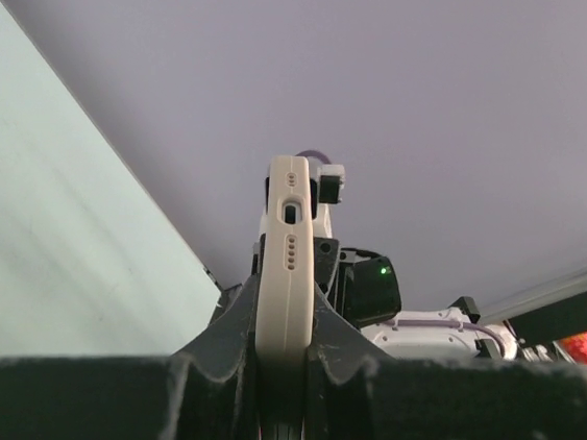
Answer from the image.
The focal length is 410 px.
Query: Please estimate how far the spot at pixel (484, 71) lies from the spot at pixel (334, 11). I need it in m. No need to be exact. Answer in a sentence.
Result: distance from the spot at pixel (484, 71) to the spot at pixel (334, 11) is roughly 0.27 metres
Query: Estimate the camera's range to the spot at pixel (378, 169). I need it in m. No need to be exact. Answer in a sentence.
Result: Looking through the camera, the spot at pixel (378, 169) is about 0.77 metres away.
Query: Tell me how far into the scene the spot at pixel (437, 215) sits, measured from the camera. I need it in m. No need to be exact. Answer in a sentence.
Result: The distance between the lens and the spot at pixel (437, 215) is 0.80 metres.
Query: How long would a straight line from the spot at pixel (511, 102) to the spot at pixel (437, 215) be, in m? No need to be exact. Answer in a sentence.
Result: The real-world distance between the spot at pixel (511, 102) and the spot at pixel (437, 215) is approximately 0.23 metres.
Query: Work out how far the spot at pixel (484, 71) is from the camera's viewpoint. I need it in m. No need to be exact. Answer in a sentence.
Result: Along the camera's viewing axis, the spot at pixel (484, 71) is 0.69 metres out.
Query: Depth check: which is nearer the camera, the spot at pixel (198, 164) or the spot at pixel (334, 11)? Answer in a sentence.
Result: Looking at the spot at pixel (198, 164) and the spot at pixel (334, 11), what sits nearer the lens is the spot at pixel (334, 11).
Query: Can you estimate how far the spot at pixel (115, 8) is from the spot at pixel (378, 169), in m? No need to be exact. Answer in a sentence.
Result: The distance from the spot at pixel (378, 169) to the spot at pixel (115, 8) is 0.54 metres.
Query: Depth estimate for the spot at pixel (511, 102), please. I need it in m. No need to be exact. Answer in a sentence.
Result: Along the camera's viewing axis, the spot at pixel (511, 102) is 0.71 metres out.
